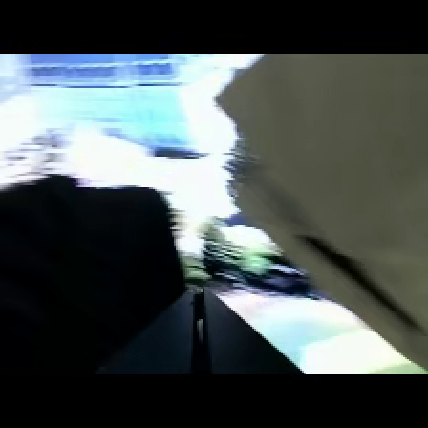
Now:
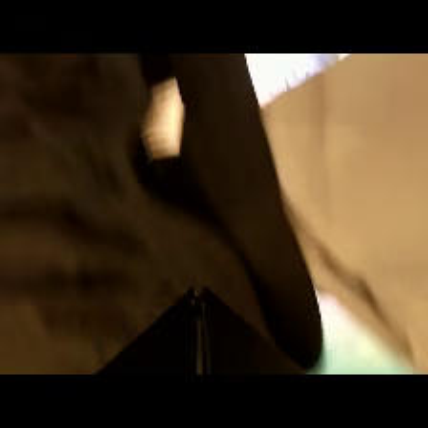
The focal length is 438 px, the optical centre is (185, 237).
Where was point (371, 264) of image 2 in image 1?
[362, 249]
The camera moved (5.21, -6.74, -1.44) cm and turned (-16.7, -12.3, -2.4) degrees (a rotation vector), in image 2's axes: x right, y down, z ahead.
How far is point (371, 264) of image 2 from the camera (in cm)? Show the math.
In image 1: (362, 249)
Lens distortion: small
Corrected for the turn = (362, 249) rotated by (16.7, 12.3, 2.4) degrees = (496, 122)
Parallax in y = 122 - 264 = -142 px
Pixels from centre = 122 - 237 = -115 px
Depth = (focal length * move down - pixels from centre * move ahead) / parallax = (438 * (-6.74) - (-115) * (-1.44)) / (-142) = (-2952.12 - 165.6) / (-142) = -3117.72 / (-142) = 22.0 cm
